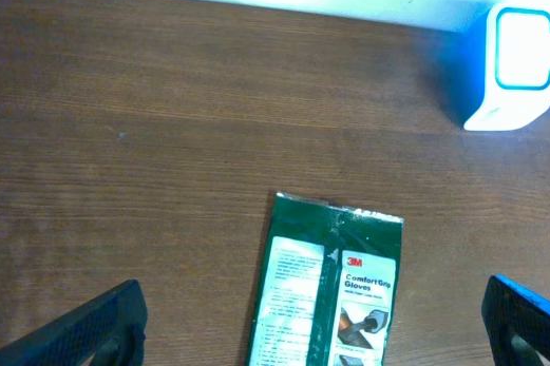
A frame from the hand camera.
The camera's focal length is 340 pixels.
The side of the gripper that the packet at <328, 280> is on is the right.
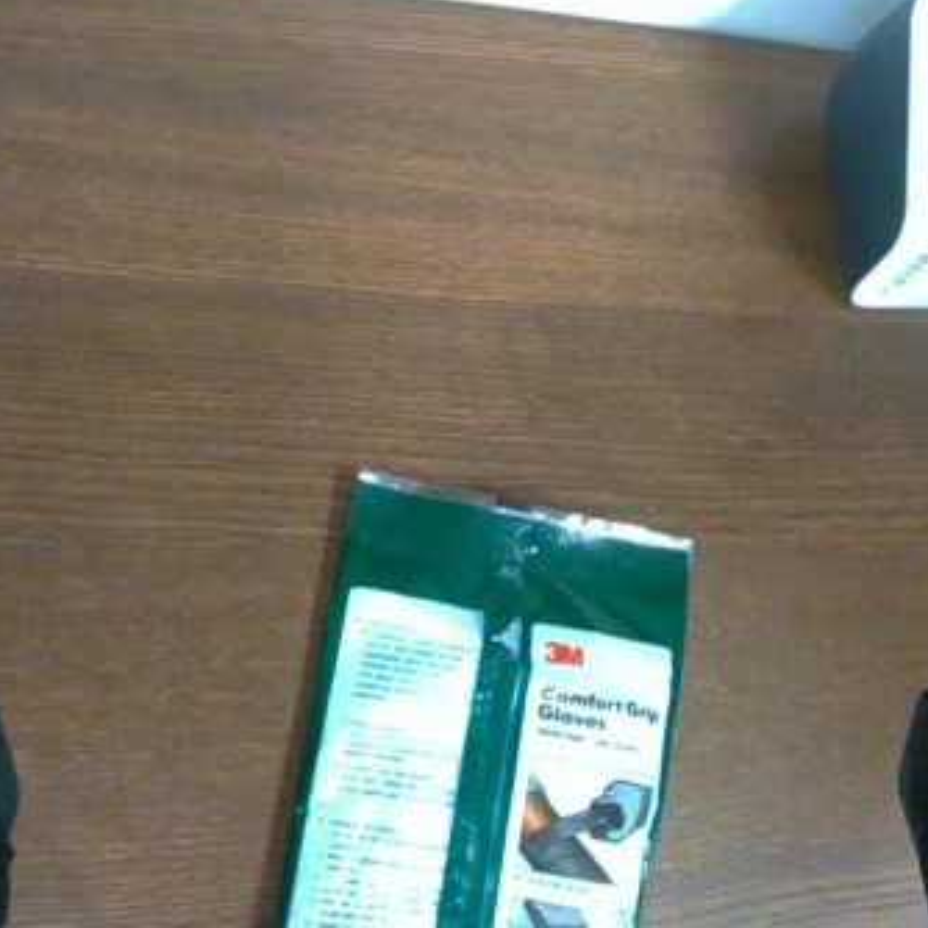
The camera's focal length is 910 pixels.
The side of the gripper that the packet at <501, 665> is on is the right.
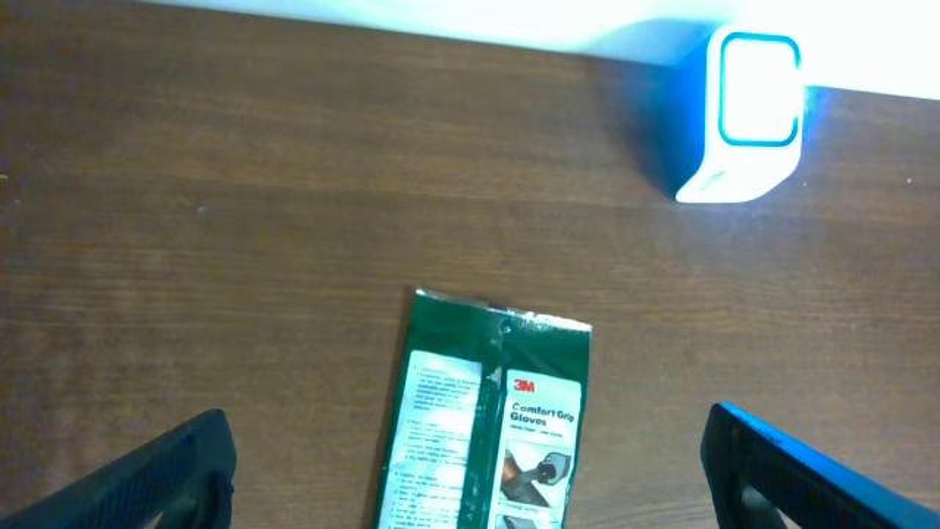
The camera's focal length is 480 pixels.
The side of the gripper that the packet at <488, 410> is on is the right.
